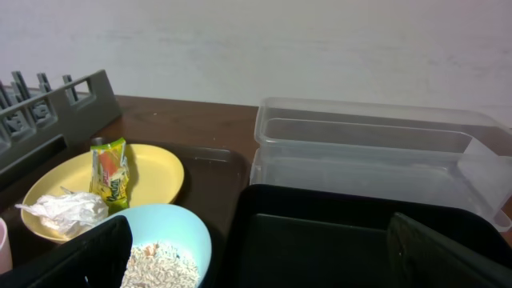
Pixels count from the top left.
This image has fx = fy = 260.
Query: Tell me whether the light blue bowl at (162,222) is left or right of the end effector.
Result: That's left.
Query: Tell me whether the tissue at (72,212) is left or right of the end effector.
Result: That's left.
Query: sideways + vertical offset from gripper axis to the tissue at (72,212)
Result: The alignment correction needed for the tissue at (72,212) in the end effector's frame is 0.186 metres left and 0.102 metres down.
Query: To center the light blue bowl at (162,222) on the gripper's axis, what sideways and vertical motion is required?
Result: Move the gripper 0.097 metres left and 0.119 metres down.
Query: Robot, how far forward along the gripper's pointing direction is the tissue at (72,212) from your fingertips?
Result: About 0.136 metres along the axis.
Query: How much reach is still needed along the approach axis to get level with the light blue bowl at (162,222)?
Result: 0.141 metres forward.
